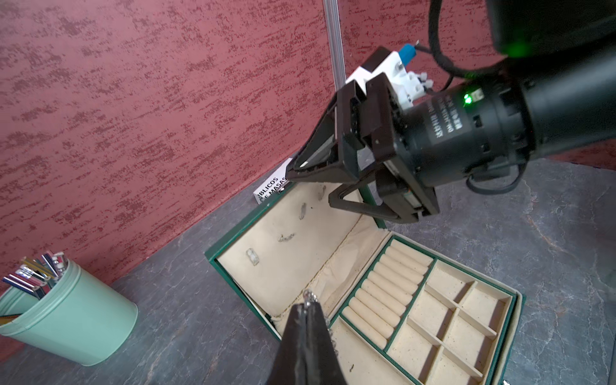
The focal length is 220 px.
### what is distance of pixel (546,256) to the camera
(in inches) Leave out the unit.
13.1

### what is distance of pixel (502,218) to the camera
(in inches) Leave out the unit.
15.6

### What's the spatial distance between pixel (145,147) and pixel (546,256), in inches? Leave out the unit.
30.9

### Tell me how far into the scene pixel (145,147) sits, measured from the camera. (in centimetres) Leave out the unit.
50.1

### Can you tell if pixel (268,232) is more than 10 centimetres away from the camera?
Yes.

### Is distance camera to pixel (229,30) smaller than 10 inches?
No.

